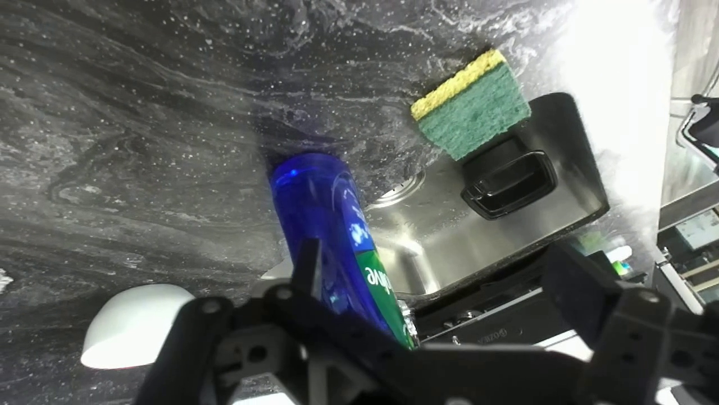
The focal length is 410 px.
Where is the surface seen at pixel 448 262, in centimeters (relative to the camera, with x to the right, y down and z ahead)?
(20.1, 13.0, 93.0)

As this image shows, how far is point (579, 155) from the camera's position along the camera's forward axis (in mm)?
555

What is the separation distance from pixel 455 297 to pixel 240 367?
0.852 metres

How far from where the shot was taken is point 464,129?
32.0 centimetres

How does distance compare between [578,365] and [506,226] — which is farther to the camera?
[506,226]

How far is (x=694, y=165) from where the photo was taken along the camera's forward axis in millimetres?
3612

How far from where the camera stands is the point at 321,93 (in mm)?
258

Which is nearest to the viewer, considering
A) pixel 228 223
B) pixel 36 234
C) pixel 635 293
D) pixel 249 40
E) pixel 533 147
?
pixel 635 293

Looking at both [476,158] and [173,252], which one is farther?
[476,158]

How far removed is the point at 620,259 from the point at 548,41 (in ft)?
3.656

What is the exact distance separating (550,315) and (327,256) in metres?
0.671

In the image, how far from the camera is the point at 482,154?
0.694m

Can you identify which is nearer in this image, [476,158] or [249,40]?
[249,40]

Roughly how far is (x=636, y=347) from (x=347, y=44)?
7.86 inches

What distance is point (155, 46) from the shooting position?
197 mm

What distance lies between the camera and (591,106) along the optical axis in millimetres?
386

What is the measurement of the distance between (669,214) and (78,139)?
5.524 meters

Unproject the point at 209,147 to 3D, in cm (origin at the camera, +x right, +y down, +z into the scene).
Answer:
(-9.7, -3.7, 26.8)

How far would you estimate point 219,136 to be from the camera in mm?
263

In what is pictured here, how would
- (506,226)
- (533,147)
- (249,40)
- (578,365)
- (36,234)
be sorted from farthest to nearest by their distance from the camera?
1. (506,226)
2. (533,147)
3. (36,234)
4. (249,40)
5. (578,365)

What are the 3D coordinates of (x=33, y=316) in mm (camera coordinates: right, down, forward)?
(-307, 106, 389)

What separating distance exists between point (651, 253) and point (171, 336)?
1.525 metres

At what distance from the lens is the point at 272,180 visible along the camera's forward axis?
1.028ft
